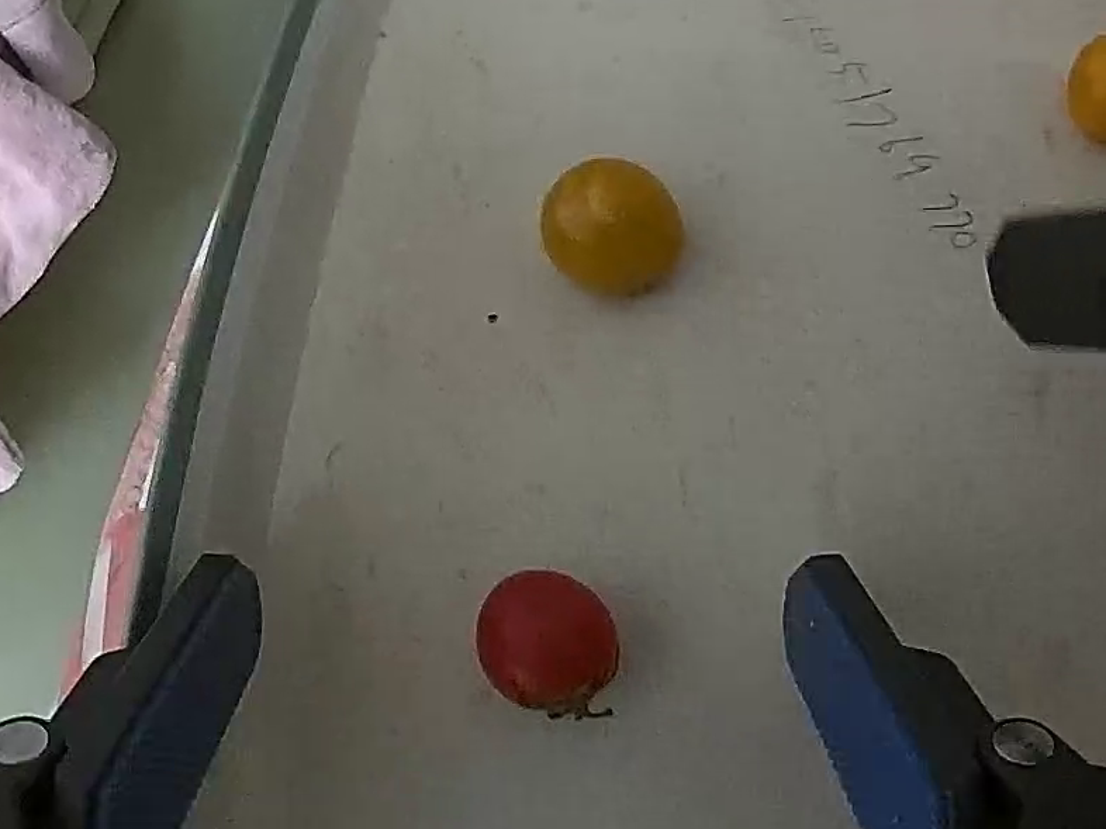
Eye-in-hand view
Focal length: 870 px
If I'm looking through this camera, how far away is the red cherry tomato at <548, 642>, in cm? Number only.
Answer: 11.4
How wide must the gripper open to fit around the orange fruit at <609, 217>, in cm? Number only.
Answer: 2.4
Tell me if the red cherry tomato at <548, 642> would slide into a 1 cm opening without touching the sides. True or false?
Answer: False
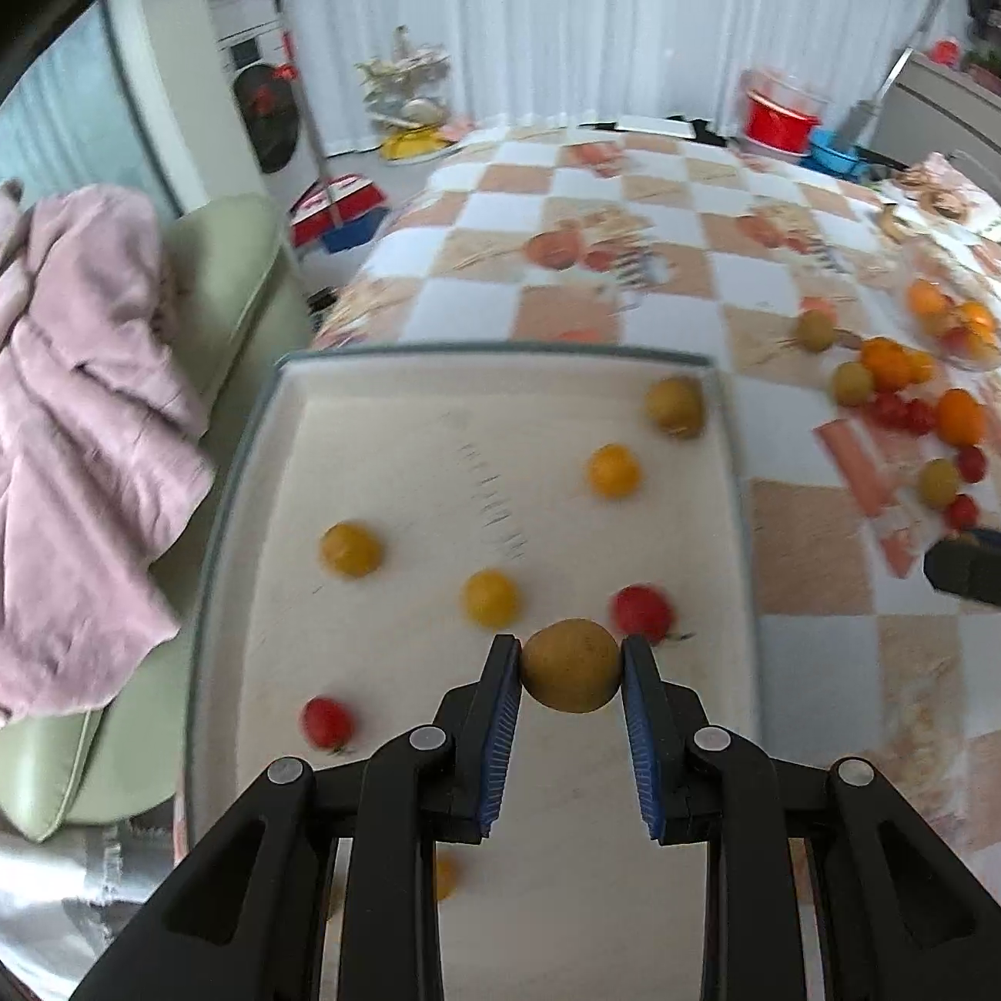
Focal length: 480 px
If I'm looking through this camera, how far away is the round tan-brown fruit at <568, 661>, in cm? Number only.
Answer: 11.0
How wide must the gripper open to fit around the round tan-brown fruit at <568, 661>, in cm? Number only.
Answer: 2.4
